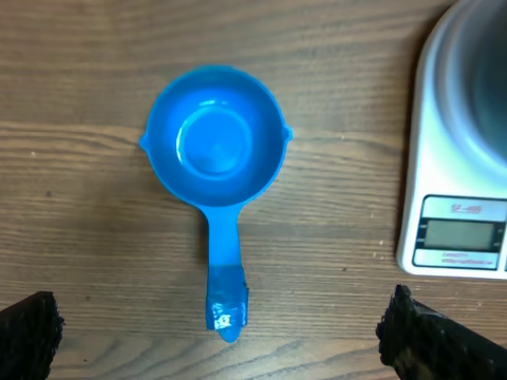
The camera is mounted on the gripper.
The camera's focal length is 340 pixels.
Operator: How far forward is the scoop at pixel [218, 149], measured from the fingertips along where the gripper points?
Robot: That'd be 16.9 cm.
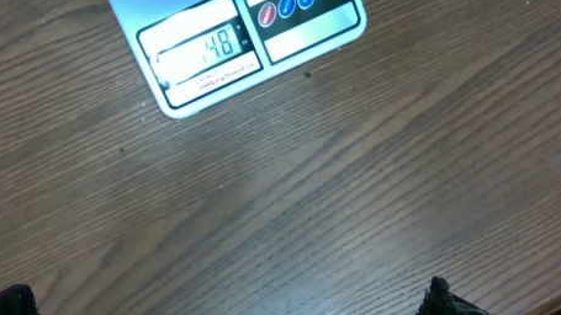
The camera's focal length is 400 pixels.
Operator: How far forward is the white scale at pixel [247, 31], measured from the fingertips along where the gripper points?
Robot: That'd be 20.6 cm.
